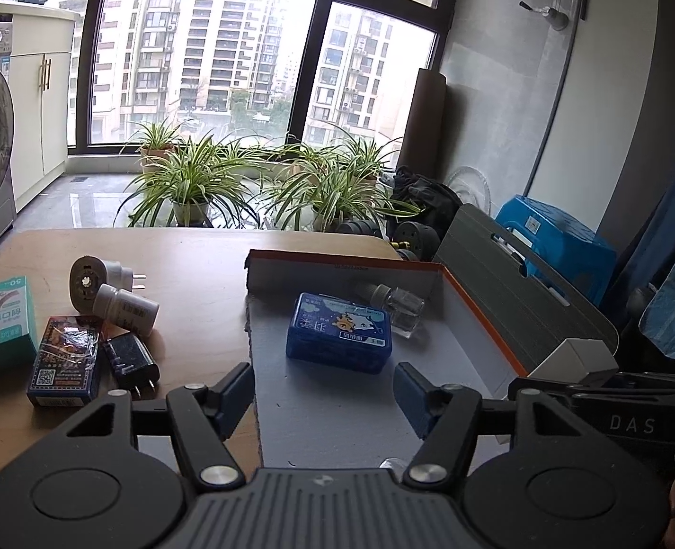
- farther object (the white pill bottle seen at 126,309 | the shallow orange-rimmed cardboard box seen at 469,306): The shallow orange-rimmed cardboard box.
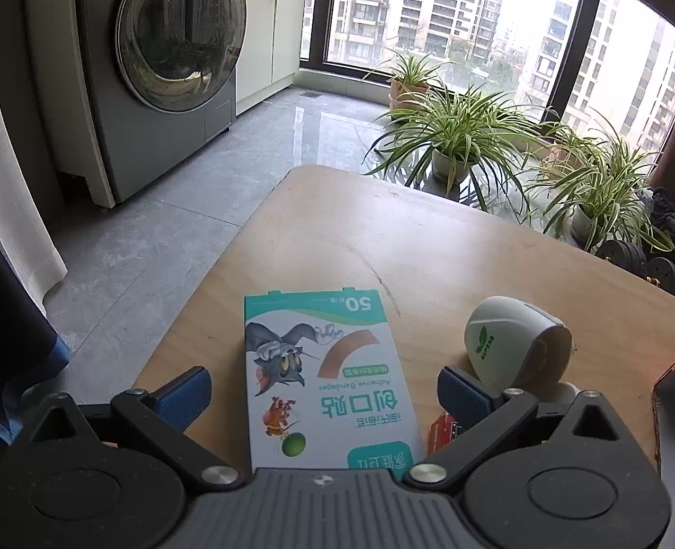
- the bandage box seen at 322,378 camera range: 14.6 cm.
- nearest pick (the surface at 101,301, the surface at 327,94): The surface at 101,301.
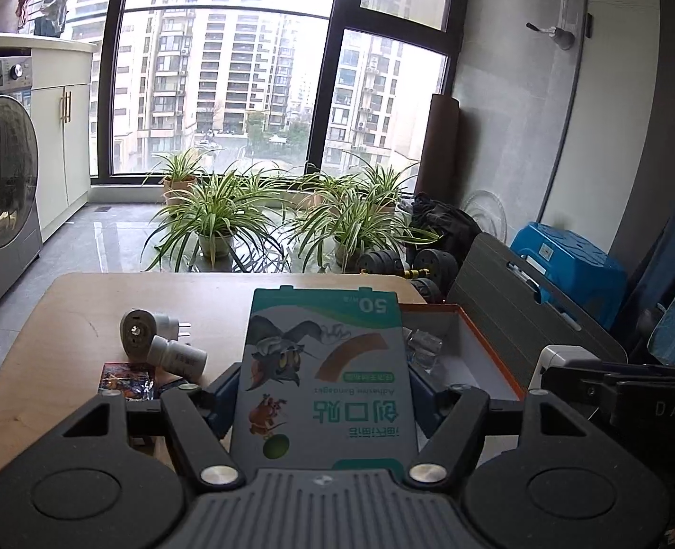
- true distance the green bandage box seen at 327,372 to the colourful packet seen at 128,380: 24.6 cm.
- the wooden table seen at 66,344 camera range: 31.4 cm.
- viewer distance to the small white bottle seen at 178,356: 29.6 cm.
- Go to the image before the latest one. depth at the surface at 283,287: 22.1 cm.
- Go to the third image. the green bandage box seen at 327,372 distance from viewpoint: 12.9 cm.
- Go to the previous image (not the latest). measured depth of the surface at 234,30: 82.7 cm.
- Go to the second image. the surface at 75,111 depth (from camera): 58.1 cm.
